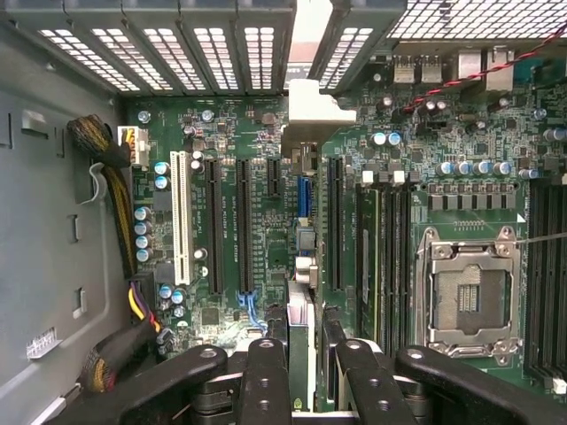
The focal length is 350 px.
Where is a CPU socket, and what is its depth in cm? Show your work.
Pixel: (467, 282)
Edges: (466, 356), (467, 240)
Size in the image = sqrt((467 - 466)**2 + (356 - 240)**2) = 116 px
Real size ~ 8.3 cm
Distance from the camera = focal length * real size / size in the image = 350 * 8.3 / 116 = 25.0 cm
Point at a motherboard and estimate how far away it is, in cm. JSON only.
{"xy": [410, 219], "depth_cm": 23.9}
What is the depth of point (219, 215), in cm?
23.4
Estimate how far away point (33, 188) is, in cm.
14.6
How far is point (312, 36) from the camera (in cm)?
15.1
